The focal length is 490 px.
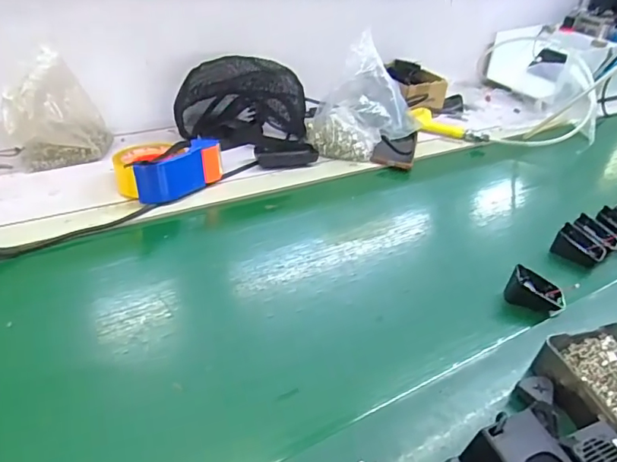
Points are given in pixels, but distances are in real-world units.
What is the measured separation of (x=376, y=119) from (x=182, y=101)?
1.124 ft

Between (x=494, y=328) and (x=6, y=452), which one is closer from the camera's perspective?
(x=6, y=452)

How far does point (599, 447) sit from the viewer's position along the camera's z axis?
413 millimetres

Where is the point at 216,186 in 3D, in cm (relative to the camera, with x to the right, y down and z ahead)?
(-14.3, -7.0, 77.5)

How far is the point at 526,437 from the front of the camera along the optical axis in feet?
1.347

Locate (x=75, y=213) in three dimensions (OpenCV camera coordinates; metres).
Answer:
(-0.325, -0.025, 0.691)

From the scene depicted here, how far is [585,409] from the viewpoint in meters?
0.483

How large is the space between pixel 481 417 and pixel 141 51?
802 millimetres

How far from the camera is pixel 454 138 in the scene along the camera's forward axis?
3.430 feet

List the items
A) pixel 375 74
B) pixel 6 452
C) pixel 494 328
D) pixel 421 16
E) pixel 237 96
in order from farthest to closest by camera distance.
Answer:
1. pixel 421 16
2. pixel 237 96
3. pixel 375 74
4. pixel 494 328
5. pixel 6 452

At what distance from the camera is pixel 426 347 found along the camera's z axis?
0.572m

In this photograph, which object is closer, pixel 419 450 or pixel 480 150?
pixel 419 450

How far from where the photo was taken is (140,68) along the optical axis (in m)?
0.901

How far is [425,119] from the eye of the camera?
107.3 cm

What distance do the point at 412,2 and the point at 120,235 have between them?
0.951m

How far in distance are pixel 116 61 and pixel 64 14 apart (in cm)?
10.4

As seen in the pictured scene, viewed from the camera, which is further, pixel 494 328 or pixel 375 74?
pixel 375 74

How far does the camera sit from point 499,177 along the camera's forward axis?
3.484ft

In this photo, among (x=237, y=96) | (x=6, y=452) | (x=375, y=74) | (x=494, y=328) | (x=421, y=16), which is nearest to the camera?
(x=6, y=452)

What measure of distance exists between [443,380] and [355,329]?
0.372ft

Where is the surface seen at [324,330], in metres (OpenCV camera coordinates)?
(0.019, 0.115, 0.570)

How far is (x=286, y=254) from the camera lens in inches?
26.60

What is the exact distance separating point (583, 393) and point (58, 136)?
766 millimetres
